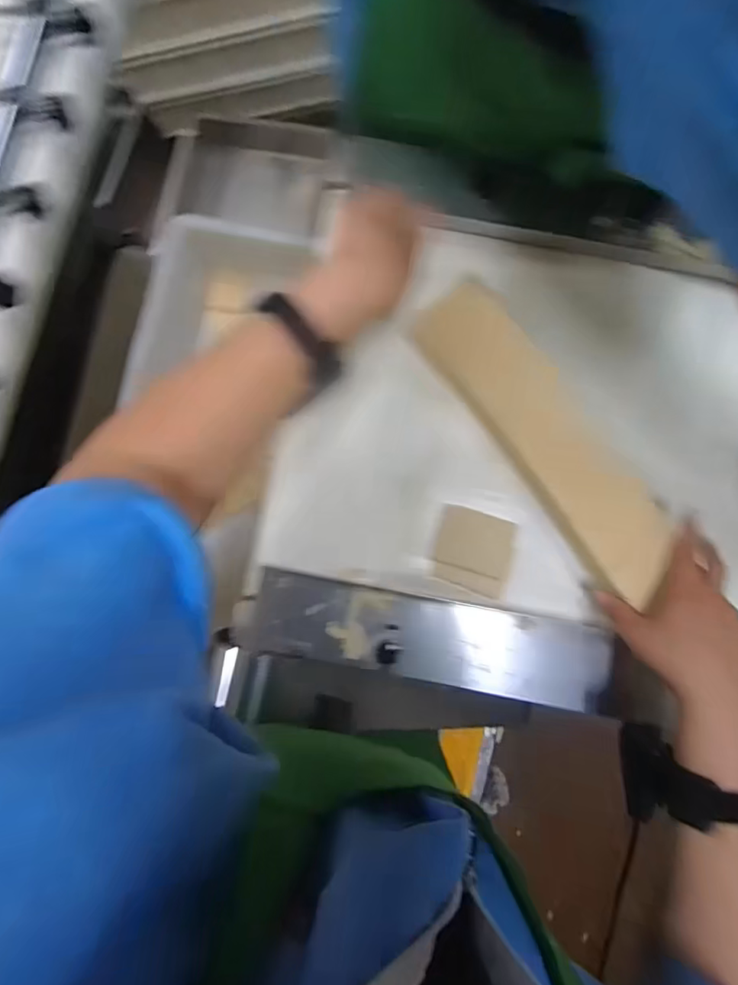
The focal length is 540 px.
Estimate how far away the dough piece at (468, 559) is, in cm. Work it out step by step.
Edge pixels: (433, 540), (512, 563)
Actual span ≈ 8.2 cm
Apparent span = √((512 - 433)² + (563 - 540)²) = 82 px
Depth = focal length × actual span / apparent span = 540 × 8.2 / 82 = 54.0 cm
